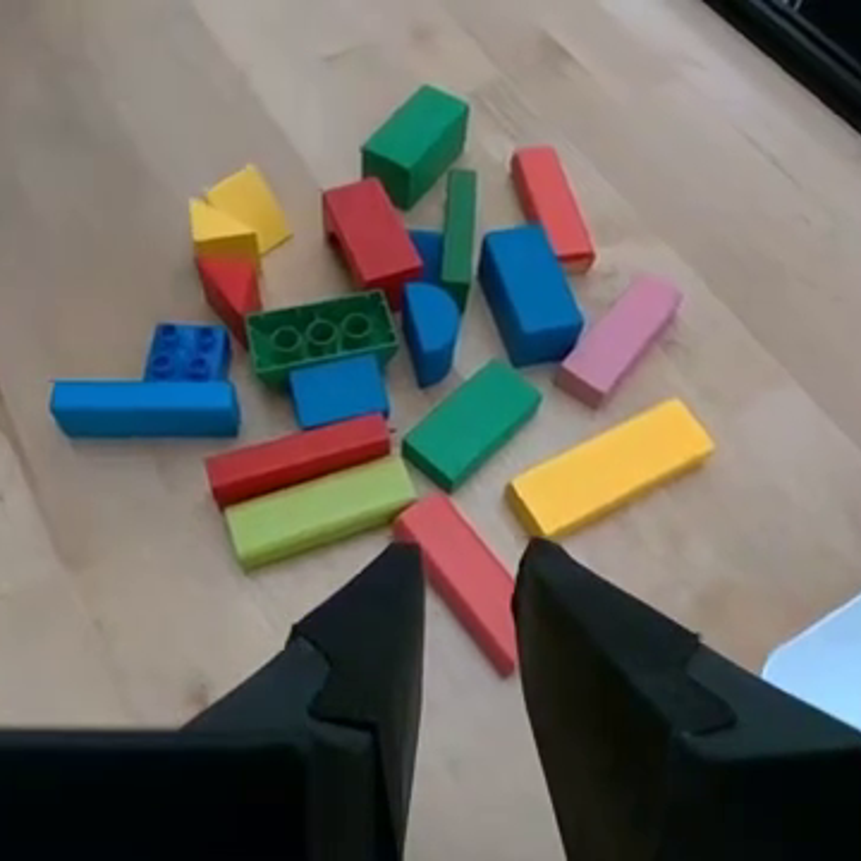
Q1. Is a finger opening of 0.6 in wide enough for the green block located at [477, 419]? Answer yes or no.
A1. no

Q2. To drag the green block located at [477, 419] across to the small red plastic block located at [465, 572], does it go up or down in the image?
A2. down

